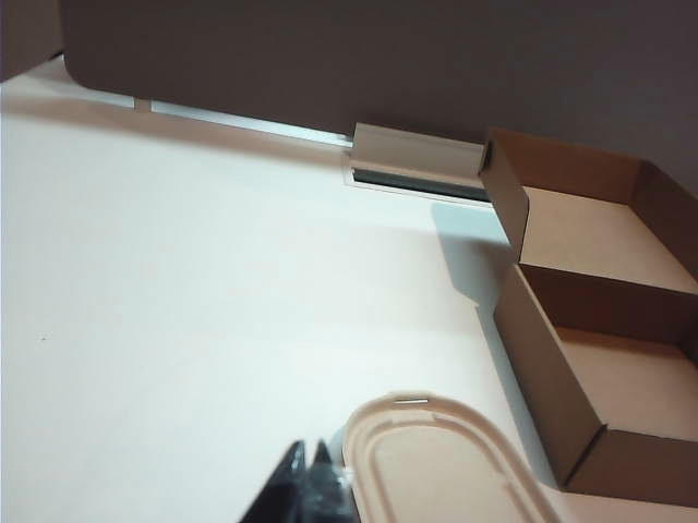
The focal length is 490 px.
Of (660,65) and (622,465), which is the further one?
(660,65)

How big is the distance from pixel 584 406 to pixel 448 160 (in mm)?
520

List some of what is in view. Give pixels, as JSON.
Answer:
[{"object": "low pale cable tray", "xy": [418, 161]}]

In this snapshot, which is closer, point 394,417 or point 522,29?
point 394,417

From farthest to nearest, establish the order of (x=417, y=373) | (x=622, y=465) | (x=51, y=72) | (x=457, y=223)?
(x=51, y=72)
(x=457, y=223)
(x=417, y=373)
(x=622, y=465)

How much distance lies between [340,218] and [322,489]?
0.511 metres

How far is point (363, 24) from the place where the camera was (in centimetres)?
69.6

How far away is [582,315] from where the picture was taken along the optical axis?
480 mm

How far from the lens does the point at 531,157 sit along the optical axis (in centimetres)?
60.8

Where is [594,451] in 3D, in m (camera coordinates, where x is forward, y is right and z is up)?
(0.307, 0.146, -0.117)

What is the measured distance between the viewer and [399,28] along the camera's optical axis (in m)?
0.699

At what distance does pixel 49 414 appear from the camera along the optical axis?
11.62 inches

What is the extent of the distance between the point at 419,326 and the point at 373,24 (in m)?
0.468

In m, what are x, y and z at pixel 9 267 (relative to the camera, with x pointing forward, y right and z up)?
(0.397, -0.279, -0.004)

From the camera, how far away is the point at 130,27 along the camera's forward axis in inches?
27.68

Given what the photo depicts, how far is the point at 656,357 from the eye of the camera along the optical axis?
18.68 inches

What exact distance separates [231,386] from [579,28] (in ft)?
2.225

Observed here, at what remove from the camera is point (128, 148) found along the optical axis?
0.629m
